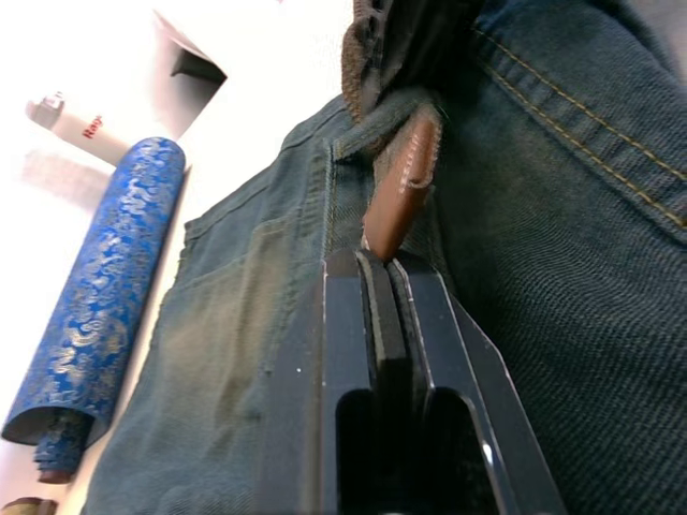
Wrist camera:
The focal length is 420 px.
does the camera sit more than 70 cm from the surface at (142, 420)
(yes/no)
No.

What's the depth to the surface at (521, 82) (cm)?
The z-distance from the camera to the surface at (521, 82) is 13.4 cm.

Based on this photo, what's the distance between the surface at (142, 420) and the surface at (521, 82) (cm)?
The straight-line distance between the surface at (142, 420) and the surface at (521, 82) is 30.8 cm.

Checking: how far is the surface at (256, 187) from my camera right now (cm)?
The depth of the surface at (256, 187) is 34.0 cm.

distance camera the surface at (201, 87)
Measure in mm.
Seen from the camera, the surface at (201, 87) lies at a depth of 881 mm.

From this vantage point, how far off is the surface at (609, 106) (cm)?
From the viewpoint of this photo, the surface at (609, 106) is 10.8 cm away.

